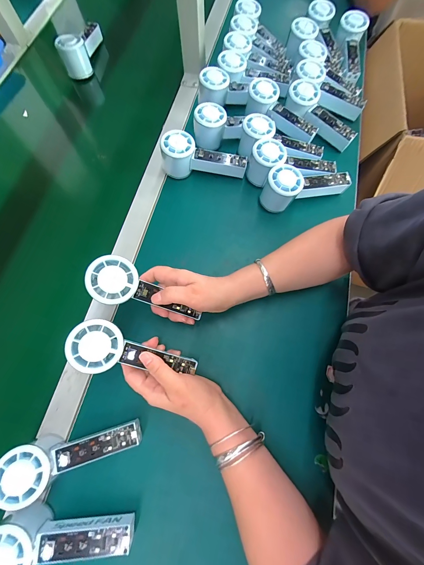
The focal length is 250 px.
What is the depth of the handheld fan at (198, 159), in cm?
44.7
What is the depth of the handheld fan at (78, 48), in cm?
54.8
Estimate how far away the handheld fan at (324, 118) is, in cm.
47.3
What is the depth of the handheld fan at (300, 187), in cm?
42.2
